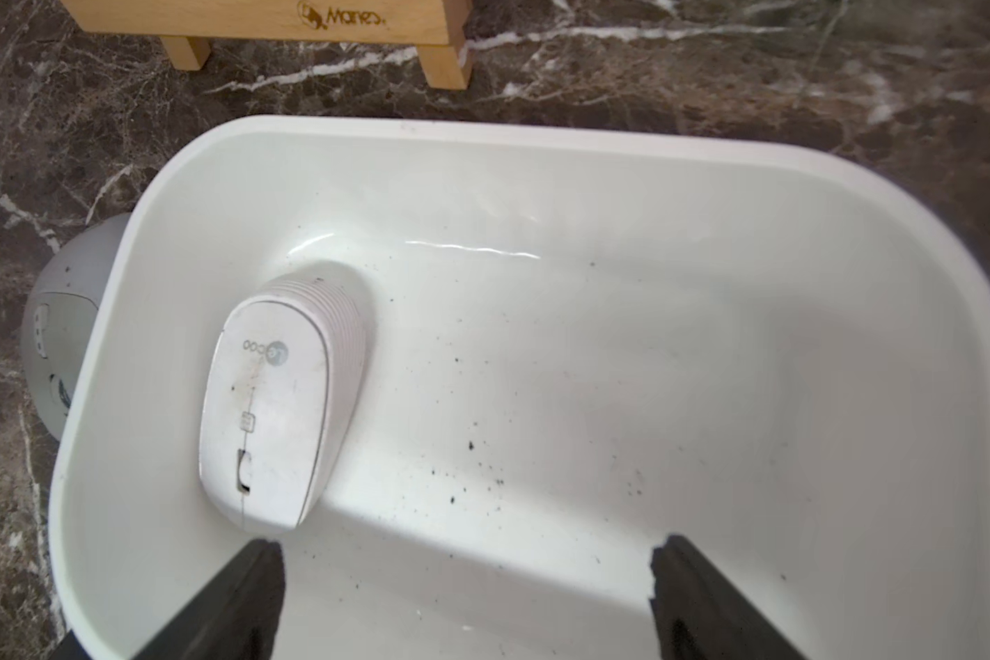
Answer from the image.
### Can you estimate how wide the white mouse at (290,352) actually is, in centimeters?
5.9 centimeters.

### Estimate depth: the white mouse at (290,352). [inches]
7.1 inches.

